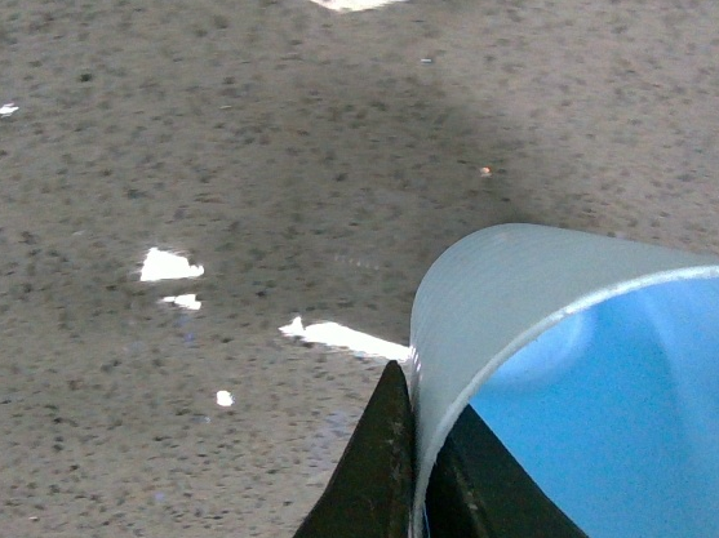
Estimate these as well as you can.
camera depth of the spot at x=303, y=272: 6.2 inches
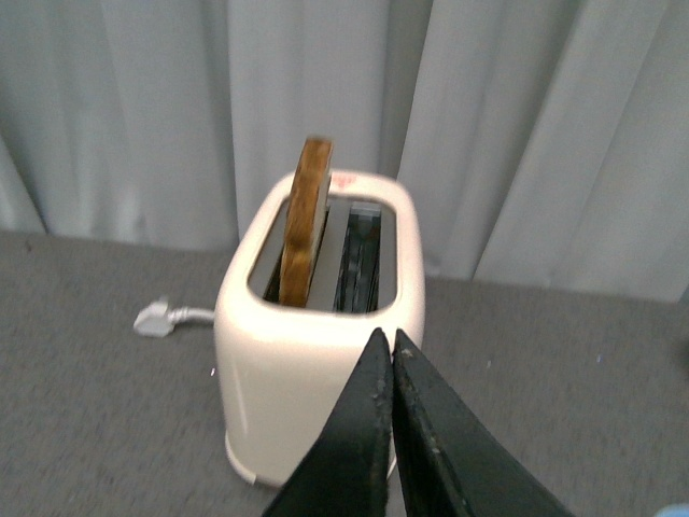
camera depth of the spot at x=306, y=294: 10.0 inches
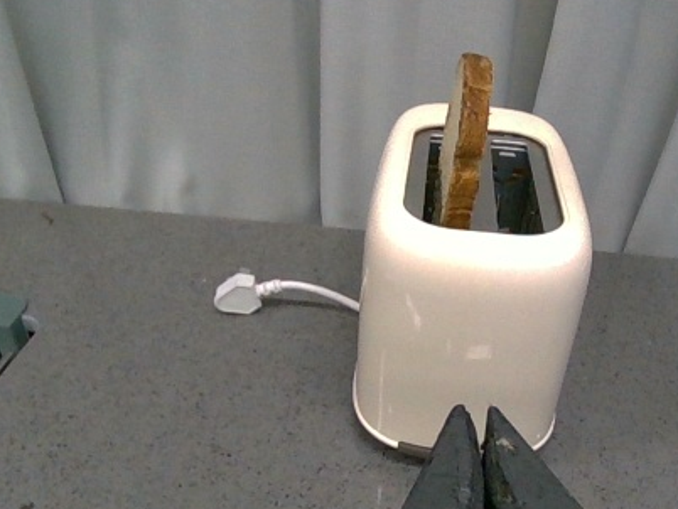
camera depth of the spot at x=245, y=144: 26.0 inches
